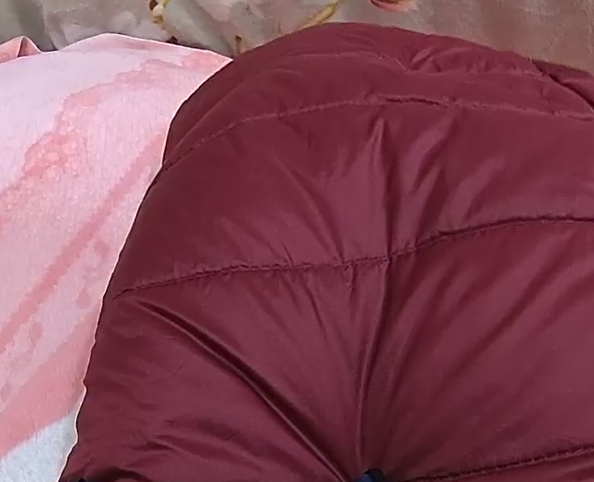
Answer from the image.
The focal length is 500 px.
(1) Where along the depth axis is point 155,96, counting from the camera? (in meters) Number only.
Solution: 0.358
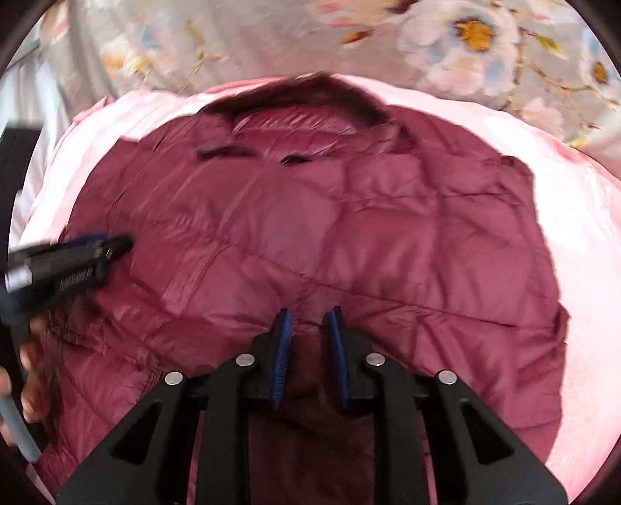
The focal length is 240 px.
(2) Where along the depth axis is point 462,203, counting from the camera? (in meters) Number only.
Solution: 0.140
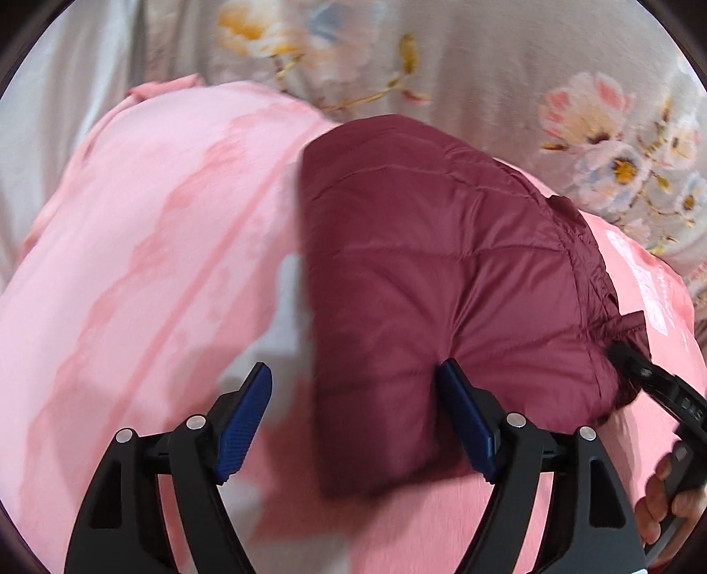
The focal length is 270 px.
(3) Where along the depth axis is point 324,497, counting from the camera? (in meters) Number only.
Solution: 0.105
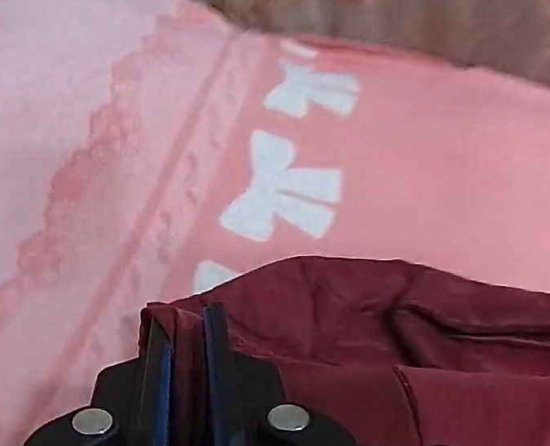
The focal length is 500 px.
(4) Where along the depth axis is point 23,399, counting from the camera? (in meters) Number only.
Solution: 0.265
